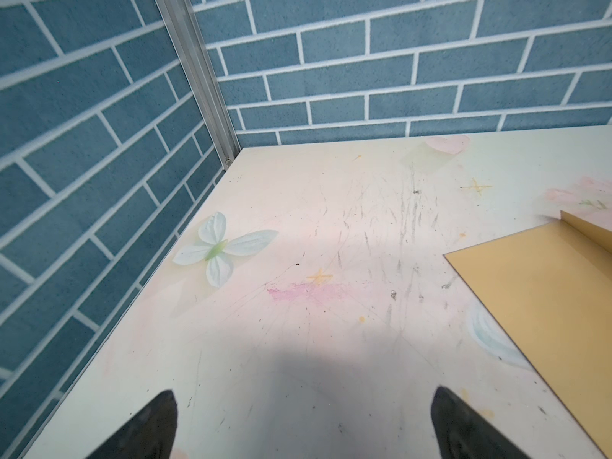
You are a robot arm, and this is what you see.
Which of the two, the spot at [381, 249] or the spot at [525, 104], is further from the camera?
The spot at [525, 104]
Which of the two, the spot at [70, 103] or the spot at [184, 142], is further from the camera?
The spot at [184, 142]
Which of the two, the spot at [11, 292] or the spot at [538, 68], is further from the camera?
The spot at [538, 68]
What's the camera depth reading for the spot at [45, 138]?
23.8 centimetres
Q: distance between the spot at [45, 138] and the spot at [70, 103]?
4.3 centimetres
